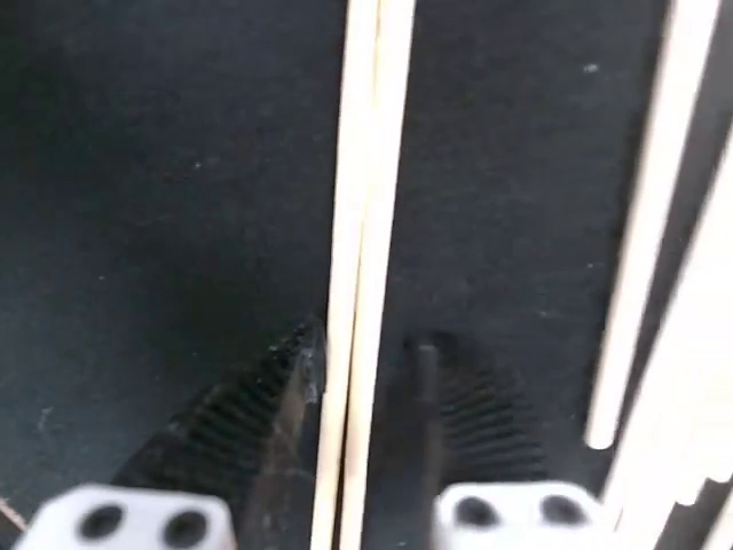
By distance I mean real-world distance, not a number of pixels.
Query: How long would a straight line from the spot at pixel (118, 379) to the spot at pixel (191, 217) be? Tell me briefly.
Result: Close to 5.3 cm.
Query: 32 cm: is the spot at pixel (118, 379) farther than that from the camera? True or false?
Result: False
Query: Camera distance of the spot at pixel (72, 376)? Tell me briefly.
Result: The camera is 13.8 cm from the spot at pixel (72, 376).
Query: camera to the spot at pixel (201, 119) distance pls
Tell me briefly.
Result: Around 11.0 cm.
